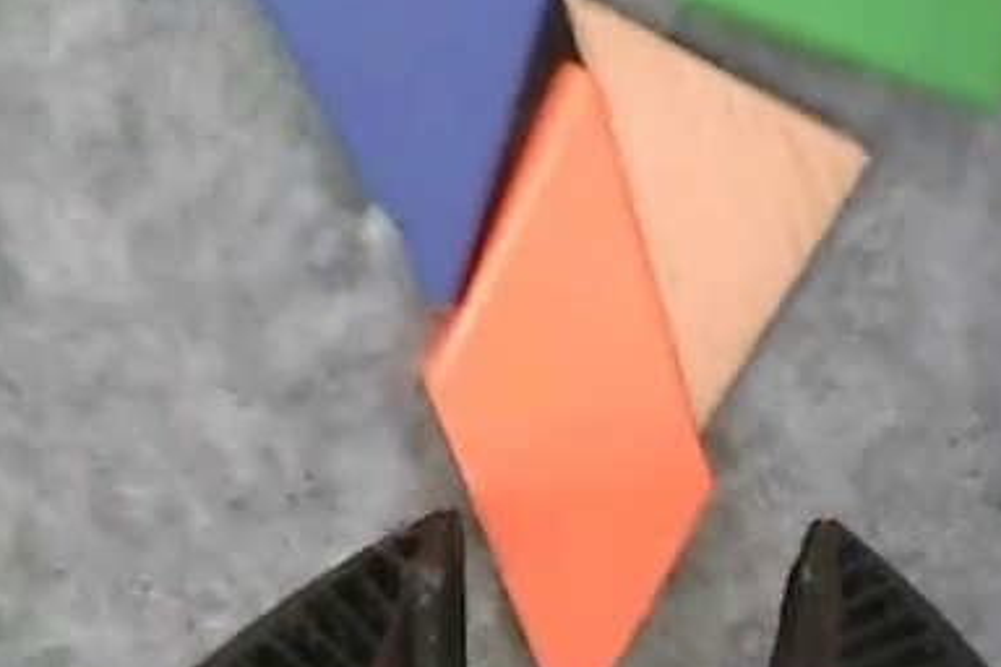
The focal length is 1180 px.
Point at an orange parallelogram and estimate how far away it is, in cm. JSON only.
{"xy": [566, 431], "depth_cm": 13.2}
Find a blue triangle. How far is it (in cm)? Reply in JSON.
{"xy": [389, 1], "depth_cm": 11.3}
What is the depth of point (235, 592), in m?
0.140
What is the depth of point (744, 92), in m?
0.122
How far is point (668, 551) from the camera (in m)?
0.140
